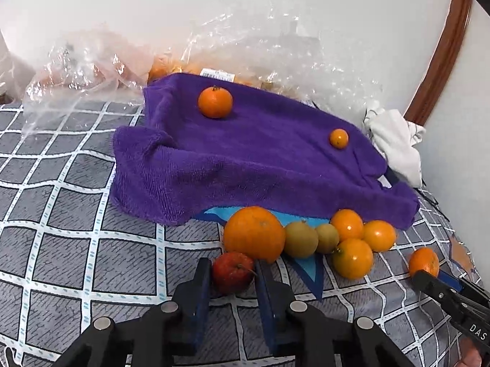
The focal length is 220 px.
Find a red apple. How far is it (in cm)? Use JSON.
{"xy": [233, 274], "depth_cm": 11.3}
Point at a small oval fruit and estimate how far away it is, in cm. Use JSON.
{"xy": [301, 241], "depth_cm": 14.8}
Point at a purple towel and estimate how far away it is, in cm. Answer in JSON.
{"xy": [269, 155], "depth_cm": 23.5}
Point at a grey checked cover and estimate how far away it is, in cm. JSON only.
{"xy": [94, 253], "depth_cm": 11.1}
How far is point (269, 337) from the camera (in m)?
0.071
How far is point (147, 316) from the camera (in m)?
0.069
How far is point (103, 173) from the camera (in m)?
0.152
